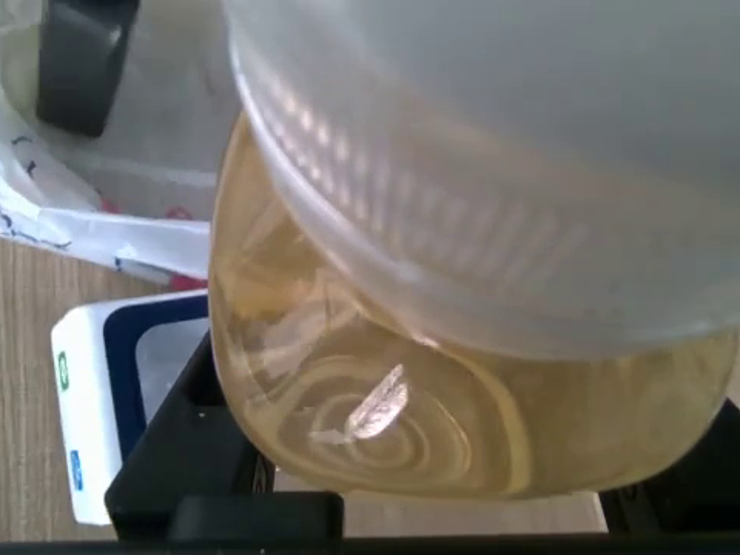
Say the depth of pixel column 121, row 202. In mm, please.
303 mm

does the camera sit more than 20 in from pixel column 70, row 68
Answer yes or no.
no

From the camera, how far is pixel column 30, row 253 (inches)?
10.6 in

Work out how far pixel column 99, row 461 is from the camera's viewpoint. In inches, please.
8.5 in

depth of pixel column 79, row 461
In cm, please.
23.1 cm

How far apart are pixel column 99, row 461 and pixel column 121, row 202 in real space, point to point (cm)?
15.5 cm

